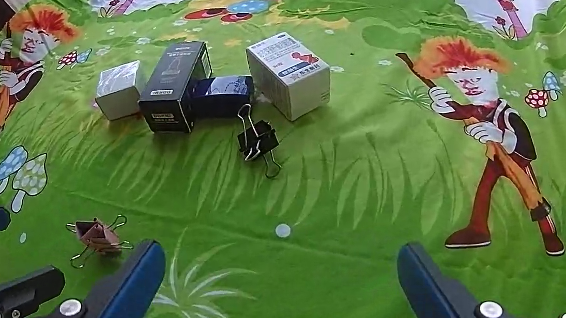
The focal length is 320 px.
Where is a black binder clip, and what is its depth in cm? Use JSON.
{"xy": [258, 141], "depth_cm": 22.9}
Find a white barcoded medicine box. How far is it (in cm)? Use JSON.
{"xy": [287, 71], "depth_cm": 23.8}
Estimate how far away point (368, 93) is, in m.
0.277
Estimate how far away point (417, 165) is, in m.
0.229
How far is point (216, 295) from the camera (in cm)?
18.2
